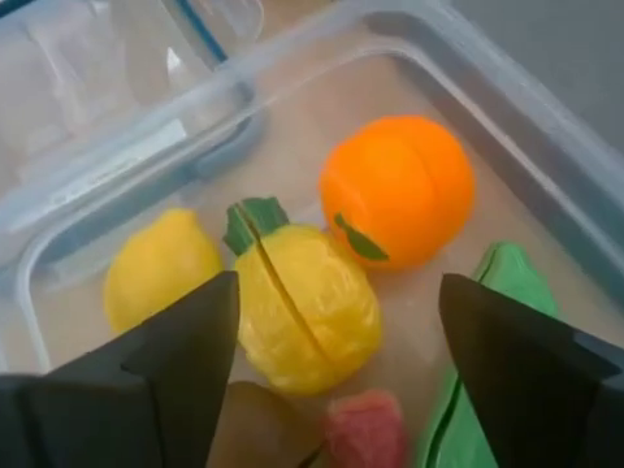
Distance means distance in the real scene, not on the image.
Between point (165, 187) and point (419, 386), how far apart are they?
138 millimetres

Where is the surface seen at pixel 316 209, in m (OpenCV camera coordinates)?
(0.002, -0.011, 0.189)

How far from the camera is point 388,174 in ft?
0.45

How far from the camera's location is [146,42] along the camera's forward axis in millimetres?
226

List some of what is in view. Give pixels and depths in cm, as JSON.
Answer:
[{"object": "green leaf", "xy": [362, 242], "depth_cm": 14.1}, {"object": "lemon", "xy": [159, 265], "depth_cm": 13.9}]

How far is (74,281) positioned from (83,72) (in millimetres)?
117

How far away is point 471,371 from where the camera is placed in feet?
0.30

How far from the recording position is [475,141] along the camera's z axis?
0.19 meters

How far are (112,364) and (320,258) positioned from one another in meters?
0.08

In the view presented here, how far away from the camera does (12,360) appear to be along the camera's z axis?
0.11 m

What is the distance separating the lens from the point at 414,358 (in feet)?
0.53

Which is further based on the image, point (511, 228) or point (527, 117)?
point (511, 228)

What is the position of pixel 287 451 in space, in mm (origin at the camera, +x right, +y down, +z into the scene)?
(-7, 59, 114)

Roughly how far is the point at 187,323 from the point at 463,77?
0.12m

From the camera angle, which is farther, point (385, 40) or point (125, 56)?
point (125, 56)

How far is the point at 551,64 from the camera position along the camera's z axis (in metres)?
0.21

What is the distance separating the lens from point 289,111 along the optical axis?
8.21 inches

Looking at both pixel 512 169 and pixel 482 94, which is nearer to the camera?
pixel 482 94
